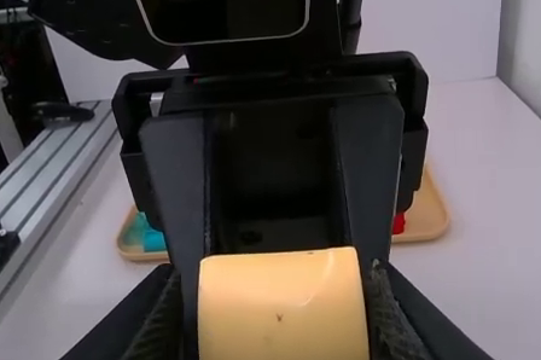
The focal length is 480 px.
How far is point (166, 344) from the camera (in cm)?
8.2
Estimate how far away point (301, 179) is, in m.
0.153
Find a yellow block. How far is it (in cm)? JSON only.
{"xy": [283, 323], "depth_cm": 8.6}
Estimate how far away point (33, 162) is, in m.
0.703
